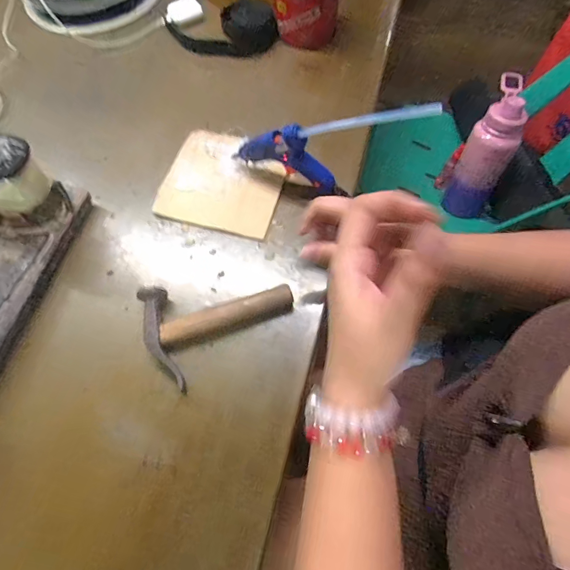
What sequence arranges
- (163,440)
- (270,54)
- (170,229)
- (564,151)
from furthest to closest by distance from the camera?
(564,151), (270,54), (170,229), (163,440)

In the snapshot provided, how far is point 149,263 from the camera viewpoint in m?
0.487

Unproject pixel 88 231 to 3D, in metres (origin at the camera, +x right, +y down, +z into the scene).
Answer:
(-0.259, -0.071, 0.501)

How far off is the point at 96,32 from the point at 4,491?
72.3 cm

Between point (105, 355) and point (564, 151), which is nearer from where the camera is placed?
point (105, 355)

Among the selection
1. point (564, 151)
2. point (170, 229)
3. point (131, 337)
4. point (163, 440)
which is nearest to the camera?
point (163, 440)

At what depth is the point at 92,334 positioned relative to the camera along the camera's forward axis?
17.42 inches

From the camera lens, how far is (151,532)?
0.368 meters

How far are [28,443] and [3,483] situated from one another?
0.126ft

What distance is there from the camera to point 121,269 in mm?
481

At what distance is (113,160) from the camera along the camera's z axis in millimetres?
732

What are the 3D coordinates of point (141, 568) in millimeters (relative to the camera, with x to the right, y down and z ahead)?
(-134, 265, 356)

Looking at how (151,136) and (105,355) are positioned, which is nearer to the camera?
(105,355)

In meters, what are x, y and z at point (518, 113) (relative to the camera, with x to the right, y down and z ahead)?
(0.421, -0.309, 0.686)

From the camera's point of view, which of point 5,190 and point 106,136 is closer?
point 5,190

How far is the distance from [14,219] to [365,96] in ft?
2.265

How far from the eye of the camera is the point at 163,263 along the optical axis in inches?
19.15

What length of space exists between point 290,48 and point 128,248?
461 millimetres

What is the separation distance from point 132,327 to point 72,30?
568mm

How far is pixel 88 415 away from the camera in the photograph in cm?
40.6

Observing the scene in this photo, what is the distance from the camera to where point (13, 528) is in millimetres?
359

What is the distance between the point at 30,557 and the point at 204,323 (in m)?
0.265

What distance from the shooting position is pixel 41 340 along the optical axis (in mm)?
434
